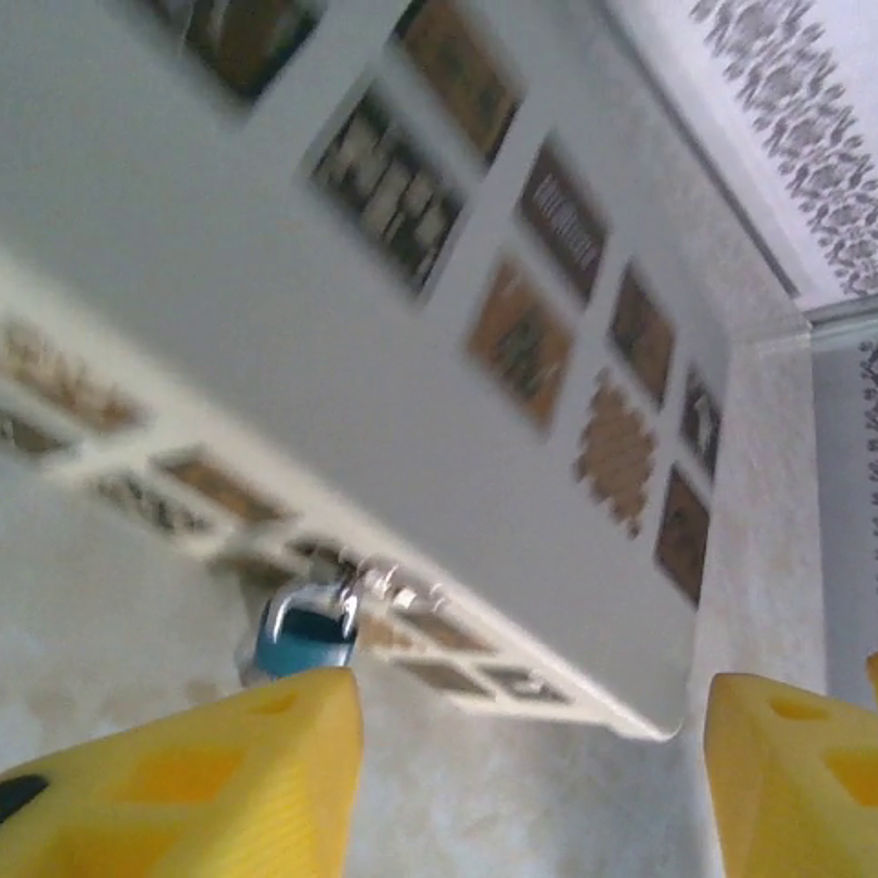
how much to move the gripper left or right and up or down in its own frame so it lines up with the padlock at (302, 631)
6.0 cm left, 5.3 cm down.
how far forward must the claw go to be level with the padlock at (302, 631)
7.6 cm.
